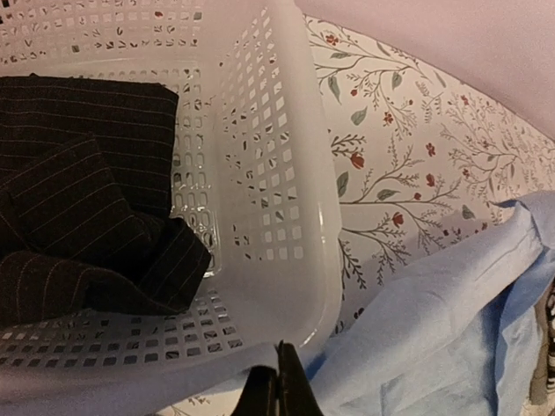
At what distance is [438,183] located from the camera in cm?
32.2

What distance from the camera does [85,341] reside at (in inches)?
4.92

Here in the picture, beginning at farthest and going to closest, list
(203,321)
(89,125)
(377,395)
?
(377,395) > (89,125) > (203,321)

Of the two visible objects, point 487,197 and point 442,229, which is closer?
point 442,229

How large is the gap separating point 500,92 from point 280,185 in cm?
52.1

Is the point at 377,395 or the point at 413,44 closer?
the point at 377,395

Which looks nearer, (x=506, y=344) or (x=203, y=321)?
(x=203, y=321)

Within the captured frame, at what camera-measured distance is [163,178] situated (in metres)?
0.199

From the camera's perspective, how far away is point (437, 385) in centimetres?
28.0

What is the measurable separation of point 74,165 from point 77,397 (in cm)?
12.5

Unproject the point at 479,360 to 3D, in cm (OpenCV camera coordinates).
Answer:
(27.3, 20.6, 30.5)

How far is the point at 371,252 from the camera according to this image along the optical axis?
0.275 m

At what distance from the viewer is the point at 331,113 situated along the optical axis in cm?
28.3

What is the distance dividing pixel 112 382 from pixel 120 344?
0.106 ft

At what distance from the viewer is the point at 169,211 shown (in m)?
0.202

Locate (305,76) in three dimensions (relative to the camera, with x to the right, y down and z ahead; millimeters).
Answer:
(15, -72, 153)

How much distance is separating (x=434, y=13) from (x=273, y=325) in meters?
0.383

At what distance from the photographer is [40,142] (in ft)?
0.533

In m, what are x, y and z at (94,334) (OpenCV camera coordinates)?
(-0.100, 0.070, 0.133)

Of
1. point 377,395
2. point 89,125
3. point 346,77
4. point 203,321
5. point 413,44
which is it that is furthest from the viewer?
point 413,44

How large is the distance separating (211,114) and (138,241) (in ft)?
0.415

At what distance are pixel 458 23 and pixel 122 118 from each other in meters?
0.398

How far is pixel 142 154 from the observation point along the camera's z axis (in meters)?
0.193
